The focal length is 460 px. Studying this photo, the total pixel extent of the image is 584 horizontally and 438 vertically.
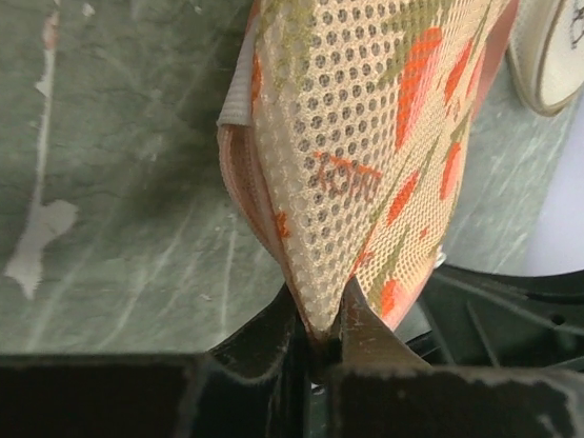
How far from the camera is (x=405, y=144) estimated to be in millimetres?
130

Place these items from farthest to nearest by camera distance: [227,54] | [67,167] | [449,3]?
[227,54]
[67,167]
[449,3]

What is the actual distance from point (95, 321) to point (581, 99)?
626 mm

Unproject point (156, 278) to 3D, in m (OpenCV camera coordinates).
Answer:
(-0.054, 0.024, 0.190)

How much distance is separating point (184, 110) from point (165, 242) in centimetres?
5.2

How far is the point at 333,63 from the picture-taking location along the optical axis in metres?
0.094

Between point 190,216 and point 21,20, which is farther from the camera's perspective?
point 190,216

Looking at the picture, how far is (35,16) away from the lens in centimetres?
13.2

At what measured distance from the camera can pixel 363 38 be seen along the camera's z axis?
98 mm

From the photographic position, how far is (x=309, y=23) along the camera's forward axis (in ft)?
0.293

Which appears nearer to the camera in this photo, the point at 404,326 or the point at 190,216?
the point at 190,216

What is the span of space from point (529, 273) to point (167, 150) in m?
0.634

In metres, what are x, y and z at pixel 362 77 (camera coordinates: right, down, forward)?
(0.016, -0.031, 0.100)

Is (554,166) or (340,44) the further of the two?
(554,166)

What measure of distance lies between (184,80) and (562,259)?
2.065 feet

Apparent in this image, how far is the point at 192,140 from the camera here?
0.178 meters

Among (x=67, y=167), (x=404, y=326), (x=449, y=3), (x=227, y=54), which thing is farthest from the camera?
(x=404, y=326)

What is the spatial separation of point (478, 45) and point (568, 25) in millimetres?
236

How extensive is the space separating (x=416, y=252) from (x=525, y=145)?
33.0 centimetres

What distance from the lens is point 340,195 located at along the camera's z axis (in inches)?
4.06

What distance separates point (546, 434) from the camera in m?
0.029

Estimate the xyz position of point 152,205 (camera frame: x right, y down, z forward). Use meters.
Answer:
(-0.051, -0.005, 0.176)

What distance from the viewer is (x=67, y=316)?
16.9 cm
